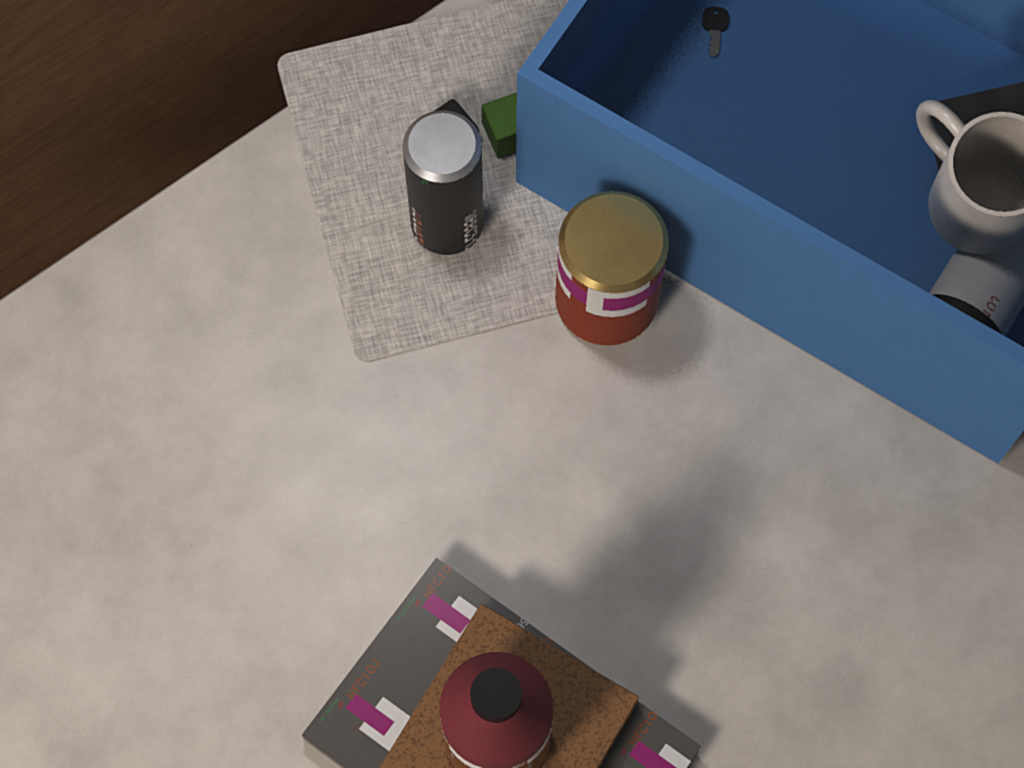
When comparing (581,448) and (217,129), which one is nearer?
(581,448)

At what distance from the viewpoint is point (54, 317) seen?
150.1 cm

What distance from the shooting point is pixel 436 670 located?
139.8cm

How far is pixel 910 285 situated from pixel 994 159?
0.18m

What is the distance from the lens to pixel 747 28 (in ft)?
5.16

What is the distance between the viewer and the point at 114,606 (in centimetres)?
143.2

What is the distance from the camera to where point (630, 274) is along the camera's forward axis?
4.566ft

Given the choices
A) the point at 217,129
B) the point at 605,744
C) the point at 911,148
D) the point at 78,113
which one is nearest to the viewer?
the point at 605,744

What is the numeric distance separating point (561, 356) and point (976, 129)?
12.91 inches

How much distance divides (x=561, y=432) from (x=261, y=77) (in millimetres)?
958

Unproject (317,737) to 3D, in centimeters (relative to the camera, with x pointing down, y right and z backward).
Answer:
(23.4, -12.8, -138.3)

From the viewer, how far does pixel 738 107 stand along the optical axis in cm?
155.1

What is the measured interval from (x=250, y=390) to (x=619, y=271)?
0.930 ft

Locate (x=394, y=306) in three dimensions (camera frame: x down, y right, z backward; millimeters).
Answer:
(-56, -84, -1502)

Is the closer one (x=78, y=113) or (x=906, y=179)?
(x=906, y=179)

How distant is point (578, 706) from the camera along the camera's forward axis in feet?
4.48

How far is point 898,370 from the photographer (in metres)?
1.43
